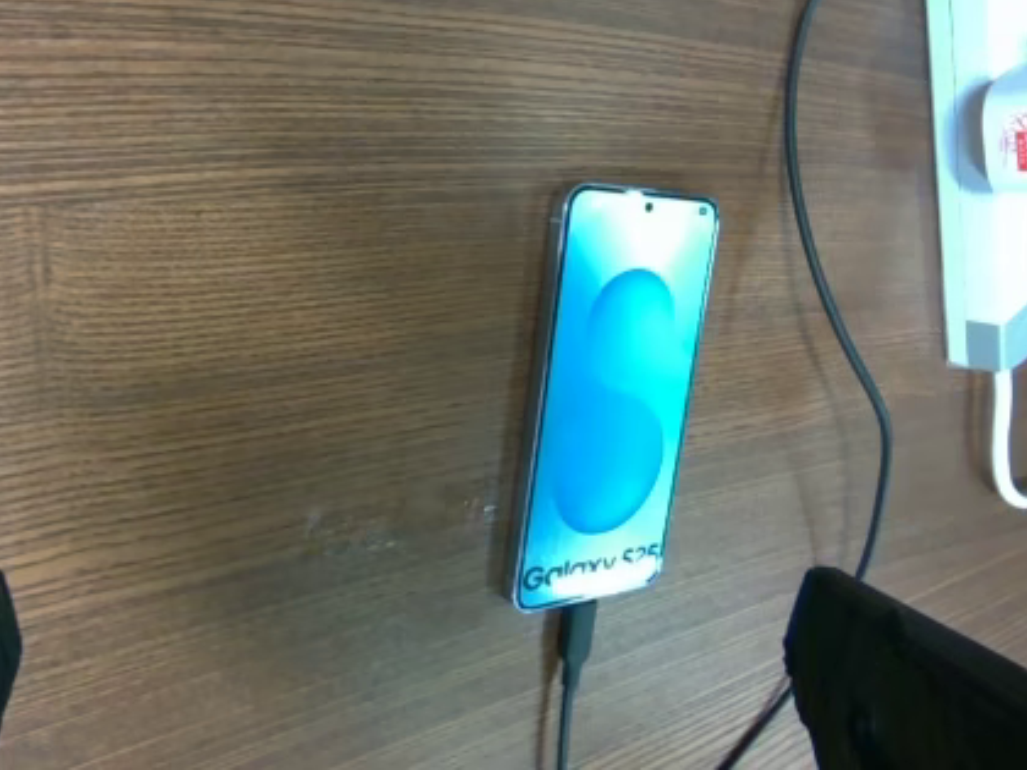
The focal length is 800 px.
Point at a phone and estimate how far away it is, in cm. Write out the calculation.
Position in the image: (632, 253)
Edge pixels: (585, 601), (640, 189)
Apparent size = sqrt((640 - 585)**2 + (601 - 189)**2) = 416 px
Actual size ~ 14.6 cm
Distance = focal length * actual size / apparent size = 800 * 14.6 / 416 = 28.1 cm
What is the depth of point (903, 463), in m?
0.40
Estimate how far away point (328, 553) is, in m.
0.24
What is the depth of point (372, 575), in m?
0.25
